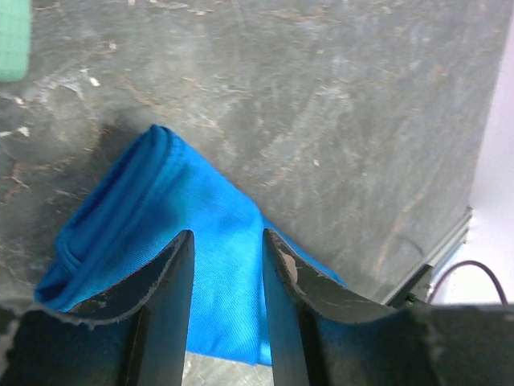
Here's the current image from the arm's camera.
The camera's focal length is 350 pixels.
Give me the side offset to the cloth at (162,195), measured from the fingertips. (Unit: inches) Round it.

left by 1 inch

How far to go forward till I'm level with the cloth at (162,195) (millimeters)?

17 millimeters

